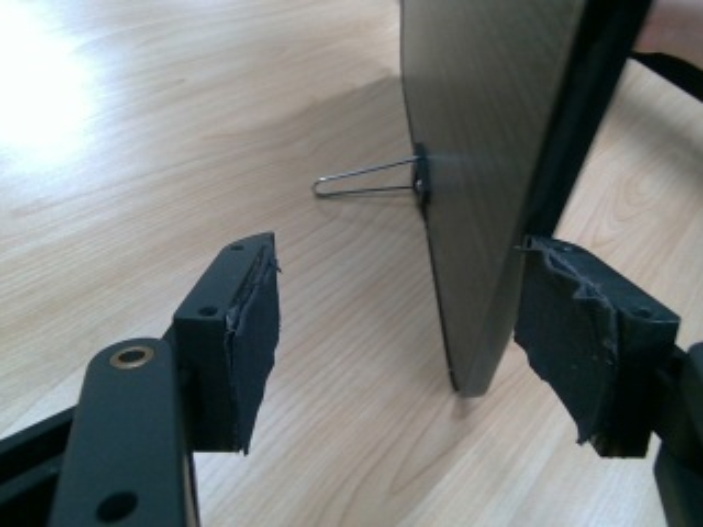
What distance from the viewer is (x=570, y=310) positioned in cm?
8.7

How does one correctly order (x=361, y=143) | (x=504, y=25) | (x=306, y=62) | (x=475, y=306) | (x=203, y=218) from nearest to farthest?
(x=504, y=25)
(x=475, y=306)
(x=203, y=218)
(x=361, y=143)
(x=306, y=62)

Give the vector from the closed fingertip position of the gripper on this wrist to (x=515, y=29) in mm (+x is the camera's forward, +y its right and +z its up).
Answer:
(18, 35, 66)

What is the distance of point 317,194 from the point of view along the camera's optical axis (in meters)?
0.303

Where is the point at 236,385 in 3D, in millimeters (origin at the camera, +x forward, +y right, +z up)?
(77, -19, -20)

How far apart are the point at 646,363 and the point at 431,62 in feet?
0.736

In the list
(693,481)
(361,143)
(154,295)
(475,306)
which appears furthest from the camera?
(361,143)

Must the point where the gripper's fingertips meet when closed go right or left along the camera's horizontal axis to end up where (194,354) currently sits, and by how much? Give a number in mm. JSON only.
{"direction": "left", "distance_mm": 34}

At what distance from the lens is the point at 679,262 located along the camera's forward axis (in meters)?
0.360

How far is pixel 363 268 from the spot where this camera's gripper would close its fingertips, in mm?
166

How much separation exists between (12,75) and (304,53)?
208 mm

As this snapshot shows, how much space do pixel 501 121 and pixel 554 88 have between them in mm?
38

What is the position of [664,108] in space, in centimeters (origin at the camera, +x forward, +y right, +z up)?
(50.9, 33.7, 16.7)

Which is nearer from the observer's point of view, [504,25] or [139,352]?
[139,352]

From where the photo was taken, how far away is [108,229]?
0.823 ft

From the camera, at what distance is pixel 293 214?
0.949ft

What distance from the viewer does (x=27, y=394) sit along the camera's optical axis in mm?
196

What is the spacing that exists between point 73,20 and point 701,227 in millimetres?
520

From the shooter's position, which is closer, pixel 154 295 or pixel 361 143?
pixel 154 295

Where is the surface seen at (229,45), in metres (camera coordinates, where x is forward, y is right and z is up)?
(0.377, -0.097, 0.173)

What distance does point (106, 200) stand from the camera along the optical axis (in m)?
0.261

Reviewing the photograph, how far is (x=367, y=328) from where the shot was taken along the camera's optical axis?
25.5 centimetres

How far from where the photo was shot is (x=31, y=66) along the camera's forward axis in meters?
0.307

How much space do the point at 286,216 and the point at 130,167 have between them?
9.5 cm

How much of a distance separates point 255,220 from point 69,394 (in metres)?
0.129

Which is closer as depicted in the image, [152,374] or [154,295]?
[152,374]

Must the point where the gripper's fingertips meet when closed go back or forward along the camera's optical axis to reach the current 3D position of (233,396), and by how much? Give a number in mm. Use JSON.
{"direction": "back", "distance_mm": 35}
